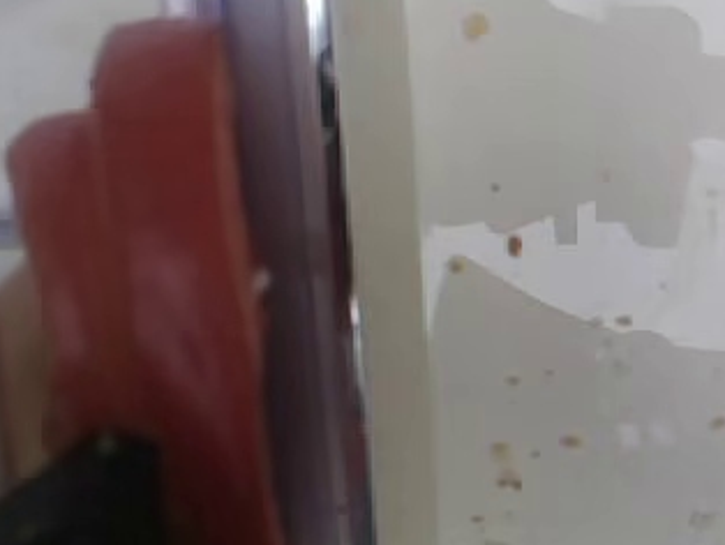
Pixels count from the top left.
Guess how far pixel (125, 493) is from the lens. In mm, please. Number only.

112

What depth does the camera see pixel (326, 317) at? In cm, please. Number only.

17

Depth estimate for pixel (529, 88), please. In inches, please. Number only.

6

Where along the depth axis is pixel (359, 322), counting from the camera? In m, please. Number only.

0.17

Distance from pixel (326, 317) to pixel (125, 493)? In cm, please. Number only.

6

